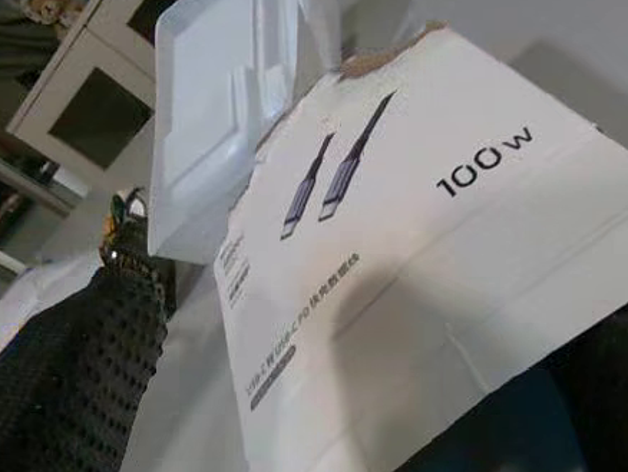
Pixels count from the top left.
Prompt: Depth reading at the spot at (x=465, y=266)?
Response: Roughly 9.4 cm.

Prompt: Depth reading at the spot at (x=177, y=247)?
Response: Roughly 25.9 cm.

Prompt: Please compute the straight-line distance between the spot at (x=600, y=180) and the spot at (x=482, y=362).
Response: Roughly 3.3 cm.

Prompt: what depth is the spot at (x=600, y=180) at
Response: Roughly 8.6 cm.

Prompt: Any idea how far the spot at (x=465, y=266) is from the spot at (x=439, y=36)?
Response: Roughly 7.3 cm.

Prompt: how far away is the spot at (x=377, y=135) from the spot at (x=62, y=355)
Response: Roughly 8.8 cm.

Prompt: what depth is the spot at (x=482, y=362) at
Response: Roughly 8.1 cm.

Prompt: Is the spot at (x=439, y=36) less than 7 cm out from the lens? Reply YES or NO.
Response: NO.

